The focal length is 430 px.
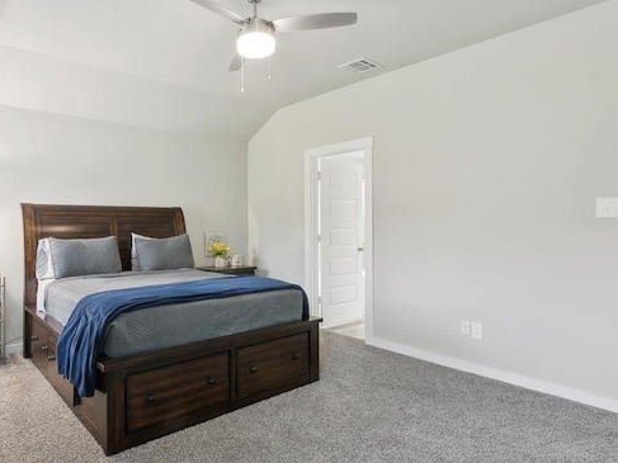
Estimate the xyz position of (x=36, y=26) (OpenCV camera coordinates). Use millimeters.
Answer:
(-1898, -1431, 2783)

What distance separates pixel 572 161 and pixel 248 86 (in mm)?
2966

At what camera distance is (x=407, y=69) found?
4.02 meters

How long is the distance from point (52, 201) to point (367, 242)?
127 inches

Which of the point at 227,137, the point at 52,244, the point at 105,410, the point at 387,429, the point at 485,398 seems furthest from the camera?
the point at 227,137

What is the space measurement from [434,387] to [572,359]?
951 millimetres

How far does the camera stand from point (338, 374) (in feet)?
11.6

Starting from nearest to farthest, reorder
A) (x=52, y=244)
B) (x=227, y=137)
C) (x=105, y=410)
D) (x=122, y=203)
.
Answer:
(x=105, y=410)
(x=52, y=244)
(x=122, y=203)
(x=227, y=137)

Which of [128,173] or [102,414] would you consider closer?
[102,414]

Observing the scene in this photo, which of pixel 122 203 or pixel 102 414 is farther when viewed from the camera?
pixel 122 203

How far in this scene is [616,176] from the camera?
9.75 ft

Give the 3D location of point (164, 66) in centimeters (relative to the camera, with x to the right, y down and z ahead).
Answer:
(-128, -146, 365)

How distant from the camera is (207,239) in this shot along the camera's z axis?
17.9 ft

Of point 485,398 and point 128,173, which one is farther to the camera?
point 128,173

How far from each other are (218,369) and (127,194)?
2.76 m

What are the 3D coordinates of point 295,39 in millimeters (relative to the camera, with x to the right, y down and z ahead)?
(-114, -1494, 3301)

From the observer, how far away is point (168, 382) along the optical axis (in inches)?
98.9

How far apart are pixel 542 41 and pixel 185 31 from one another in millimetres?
2593

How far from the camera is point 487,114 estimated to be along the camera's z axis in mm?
3544

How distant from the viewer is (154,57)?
136 inches

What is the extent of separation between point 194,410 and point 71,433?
73cm

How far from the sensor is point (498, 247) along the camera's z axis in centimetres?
352

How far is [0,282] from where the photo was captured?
3665 millimetres
